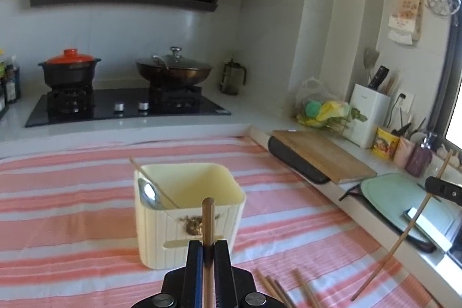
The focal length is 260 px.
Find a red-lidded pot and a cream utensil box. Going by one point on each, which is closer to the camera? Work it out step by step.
Red-lidded pot: pixel (72, 68), depth ≈ 76.1 cm
Cream utensil box: pixel (166, 230), depth ≈ 36.0 cm
Comparison: 36.0 < 76.1
Closer: cream utensil box
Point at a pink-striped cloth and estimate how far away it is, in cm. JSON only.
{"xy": [49, 248], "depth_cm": 38.5}
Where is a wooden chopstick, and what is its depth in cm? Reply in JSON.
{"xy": [302, 282], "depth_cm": 40.7}
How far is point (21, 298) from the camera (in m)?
0.290
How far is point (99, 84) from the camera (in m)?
1.125
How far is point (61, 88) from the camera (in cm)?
80.8
